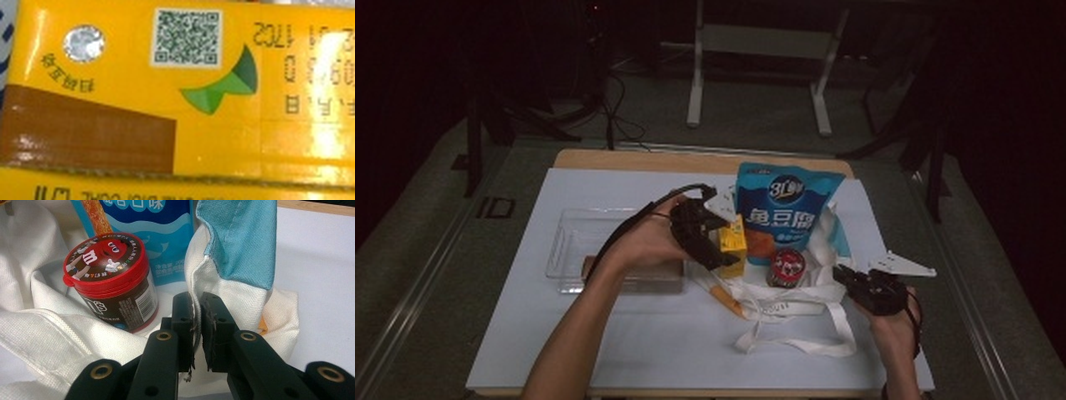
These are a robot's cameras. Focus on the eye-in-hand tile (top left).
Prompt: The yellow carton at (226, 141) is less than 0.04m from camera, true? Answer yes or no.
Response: no

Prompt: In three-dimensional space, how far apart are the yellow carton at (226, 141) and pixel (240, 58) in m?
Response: around 0.015m

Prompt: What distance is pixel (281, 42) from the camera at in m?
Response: around 0.077m

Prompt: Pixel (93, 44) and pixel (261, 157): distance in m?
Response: around 0.033m

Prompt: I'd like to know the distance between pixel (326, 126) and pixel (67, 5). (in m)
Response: around 0.048m

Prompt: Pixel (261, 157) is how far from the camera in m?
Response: around 0.069m

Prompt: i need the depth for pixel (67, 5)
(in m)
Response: around 0.079m

